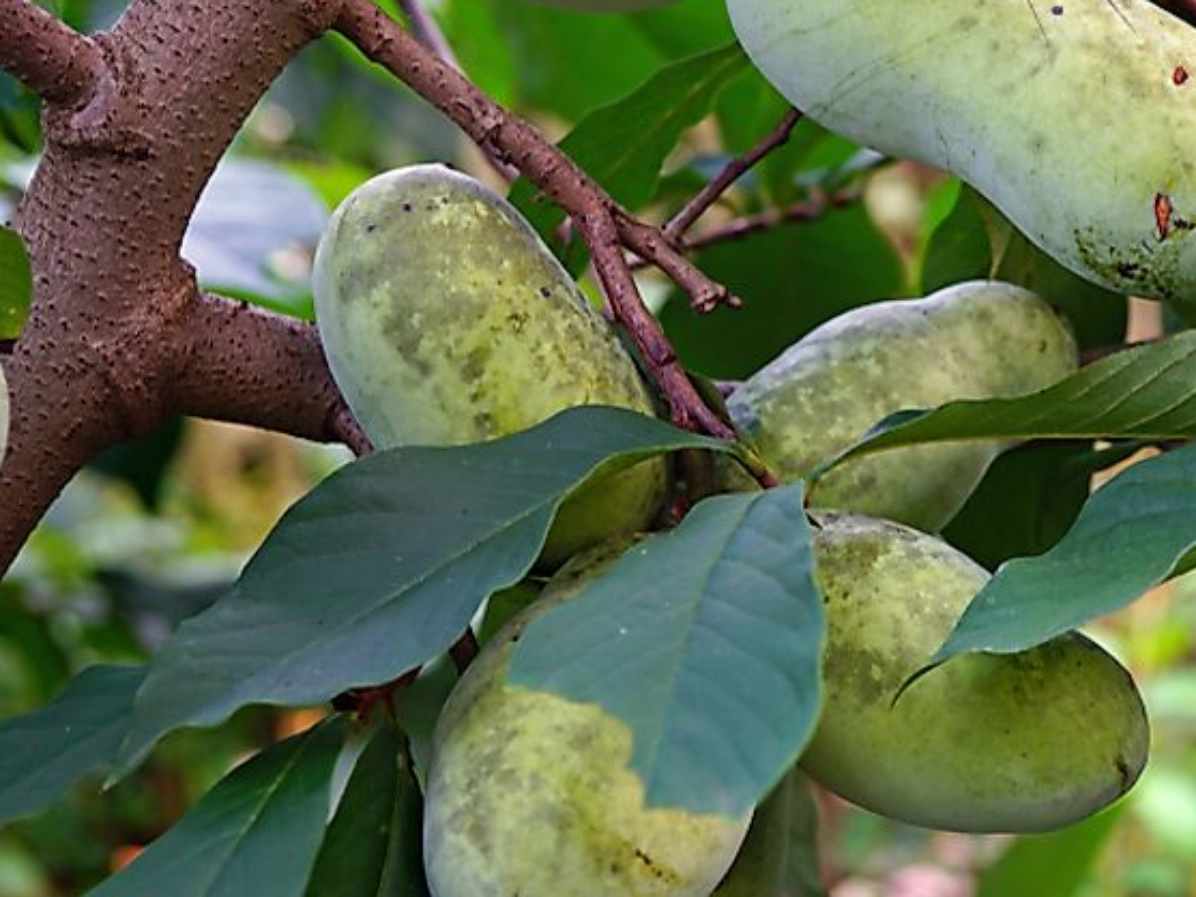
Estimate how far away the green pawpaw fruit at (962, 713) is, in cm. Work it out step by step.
Endpoints: (800, 760), (1148, 760)
Real size ≈ 7.1 cm
Size in the image = 1148 − 800 = 348 px
Focal length ≈ 2150 px
Distance from the camera = focal length × real size ÷ size in the image = 2150 × 7.1 ÷ 348 = 43.9 cm
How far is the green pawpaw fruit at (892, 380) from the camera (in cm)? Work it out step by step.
Endpoints: (815, 507), (1033, 291)
Real size ≈ 7.3 cm
Size in the image = √((1033 − 815)² + (507 − 291)²) = 307 px
Distance from the camera = focal length × real size ÷ size in the image = 2150 × 7.3 ÷ 307 = 51.1 cm
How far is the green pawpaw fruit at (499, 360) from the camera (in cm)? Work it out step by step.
Endpoints: (360, 184), (641, 532)
Real size ≈ 9.8 cm
Size in the image = √((641 − 360)² + (532 − 184)²) = 447 px
Distance from the camera = focal length × real size ÷ size in the image = 2150 × 9.8 ÷ 447 = 47.1 cm
